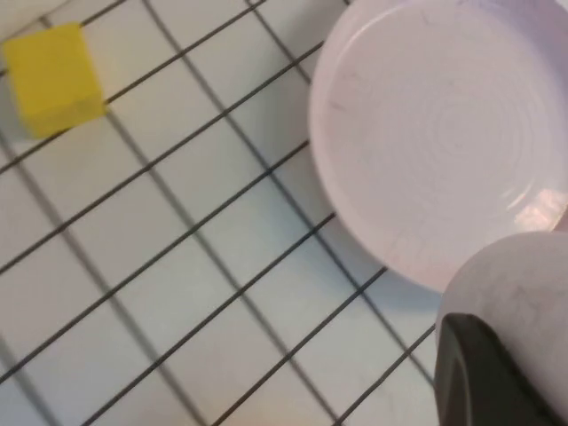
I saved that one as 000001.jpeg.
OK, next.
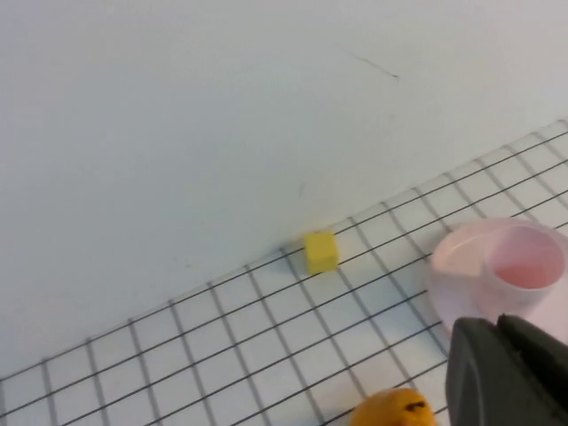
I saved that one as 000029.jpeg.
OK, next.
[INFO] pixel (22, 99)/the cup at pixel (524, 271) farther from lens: The cup at pixel (524, 271).
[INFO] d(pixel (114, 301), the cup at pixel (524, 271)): 46 centimetres.
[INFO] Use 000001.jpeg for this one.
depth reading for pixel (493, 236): 33 centimetres.
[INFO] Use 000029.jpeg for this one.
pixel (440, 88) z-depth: 60 centimetres.
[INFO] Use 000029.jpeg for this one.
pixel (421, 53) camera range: 54 centimetres.
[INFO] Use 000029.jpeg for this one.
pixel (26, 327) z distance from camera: 58 centimetres.
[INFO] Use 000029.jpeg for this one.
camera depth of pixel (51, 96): 39 centimetres.
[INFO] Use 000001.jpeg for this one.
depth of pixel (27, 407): 28 centimetres.
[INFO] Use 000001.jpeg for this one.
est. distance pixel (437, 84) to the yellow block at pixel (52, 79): 23 centimetres.
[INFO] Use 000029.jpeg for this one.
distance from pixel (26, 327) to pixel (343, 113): 40 centimetres.
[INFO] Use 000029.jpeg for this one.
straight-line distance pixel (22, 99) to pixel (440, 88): 42 centimetres.
